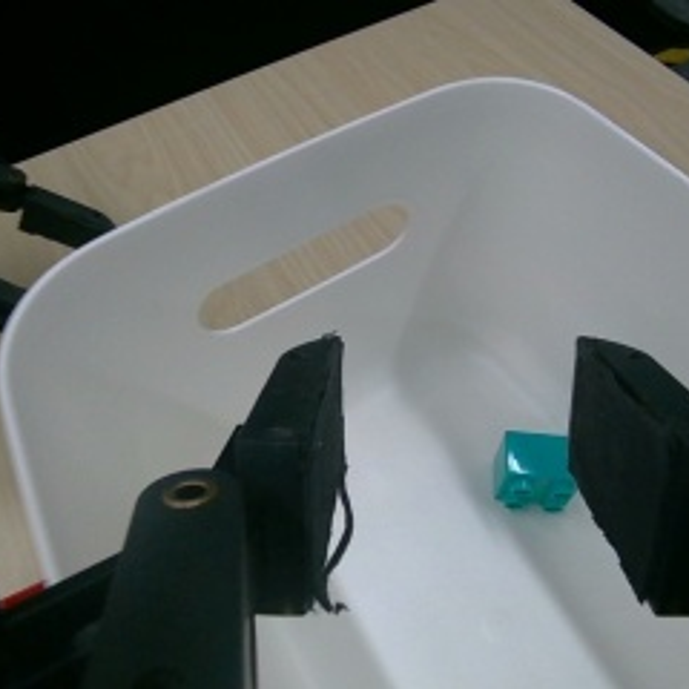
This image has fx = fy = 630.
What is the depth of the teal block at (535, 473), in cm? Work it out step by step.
True size ≈ 2.9 cm
Edge pixels: (533, 502), (538, 434)
Size in the image = √((538 - 533)² + (502 - 434)²) = 68 px
Depth = focal length × true size / size in the image = 630 × 2.9 / 68 = 26.9 cm
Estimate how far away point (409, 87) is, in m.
0.44
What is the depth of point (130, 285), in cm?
18.0
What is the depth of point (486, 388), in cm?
30.1
